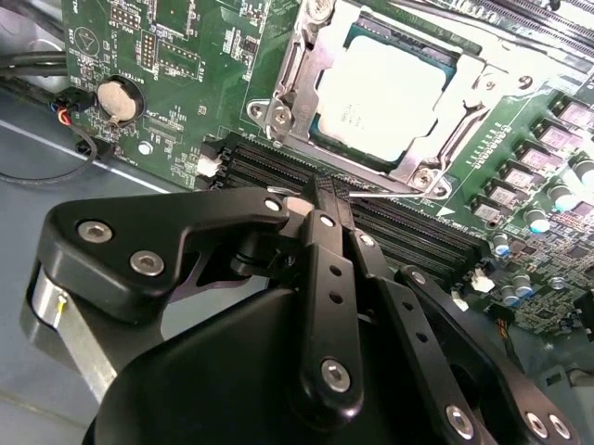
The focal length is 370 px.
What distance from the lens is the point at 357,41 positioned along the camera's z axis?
0.135m

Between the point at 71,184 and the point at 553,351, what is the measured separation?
0.285 metres

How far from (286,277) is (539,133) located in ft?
0.384

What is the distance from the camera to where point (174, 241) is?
79 mm

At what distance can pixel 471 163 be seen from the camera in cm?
16.2

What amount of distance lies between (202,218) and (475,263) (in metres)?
0.144

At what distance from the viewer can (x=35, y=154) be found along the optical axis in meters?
0.194

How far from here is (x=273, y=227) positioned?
0.365 ft

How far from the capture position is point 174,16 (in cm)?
15.2

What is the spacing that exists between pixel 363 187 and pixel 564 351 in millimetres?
154

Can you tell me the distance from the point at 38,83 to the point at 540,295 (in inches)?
12.01

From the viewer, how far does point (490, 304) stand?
0.212 metres

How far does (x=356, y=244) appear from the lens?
0.119m

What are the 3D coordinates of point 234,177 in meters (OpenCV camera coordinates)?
(-0.031, -0.022, 0.190)

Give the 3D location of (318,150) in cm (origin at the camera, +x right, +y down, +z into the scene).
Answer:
(1.1, -3.3, 17.3)

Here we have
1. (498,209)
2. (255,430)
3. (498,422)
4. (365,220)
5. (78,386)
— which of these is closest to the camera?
(255,430)

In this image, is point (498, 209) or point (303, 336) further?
point (498, 209)

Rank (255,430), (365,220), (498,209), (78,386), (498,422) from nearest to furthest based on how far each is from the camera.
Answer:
(255,430), (498,422), (78,386), (498,209), (365,220)

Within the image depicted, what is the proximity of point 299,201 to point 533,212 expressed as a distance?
11.3cm

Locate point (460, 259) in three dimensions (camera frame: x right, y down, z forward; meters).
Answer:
(0.086, 0.020, 0.191)

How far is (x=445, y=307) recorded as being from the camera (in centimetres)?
10.8

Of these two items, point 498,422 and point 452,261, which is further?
point 452,261

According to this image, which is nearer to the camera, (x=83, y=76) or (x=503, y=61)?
(x=503, y=61)
